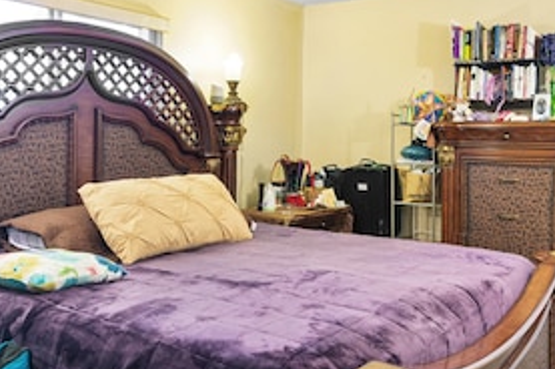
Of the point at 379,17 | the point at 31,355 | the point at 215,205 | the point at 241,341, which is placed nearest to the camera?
the point at 241,341

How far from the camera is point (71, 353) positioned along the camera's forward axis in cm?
173

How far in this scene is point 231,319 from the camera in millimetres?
1657

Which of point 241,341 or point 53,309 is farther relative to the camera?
point 53,309

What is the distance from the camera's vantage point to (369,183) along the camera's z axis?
4499 millimetres

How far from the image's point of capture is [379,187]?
448 cm

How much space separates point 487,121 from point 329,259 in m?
2.00

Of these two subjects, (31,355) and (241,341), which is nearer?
(241,341)

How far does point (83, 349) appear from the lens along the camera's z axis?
171 cm

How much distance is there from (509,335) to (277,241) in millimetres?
1211

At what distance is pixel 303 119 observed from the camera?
520 cm

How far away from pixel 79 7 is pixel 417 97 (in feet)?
7.98

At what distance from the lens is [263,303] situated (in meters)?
1.81

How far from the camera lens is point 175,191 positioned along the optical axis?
2911 millimetres

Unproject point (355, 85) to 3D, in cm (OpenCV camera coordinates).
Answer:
(63, -80, 489)

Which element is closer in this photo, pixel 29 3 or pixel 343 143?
pixel 29 3

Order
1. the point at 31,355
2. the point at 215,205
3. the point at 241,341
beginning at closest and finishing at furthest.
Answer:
the point at 241,341 → the point at 31,355 → the point at 215,205

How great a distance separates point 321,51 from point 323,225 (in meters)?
1.60

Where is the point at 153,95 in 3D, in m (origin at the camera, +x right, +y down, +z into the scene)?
(-0.69, -0.51, 3.49)

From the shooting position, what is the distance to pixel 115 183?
9.37 ft

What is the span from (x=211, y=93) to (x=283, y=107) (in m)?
1.09

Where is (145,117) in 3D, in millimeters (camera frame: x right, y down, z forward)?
(-717, -376, 3412)

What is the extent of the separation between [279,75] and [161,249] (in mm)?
2633
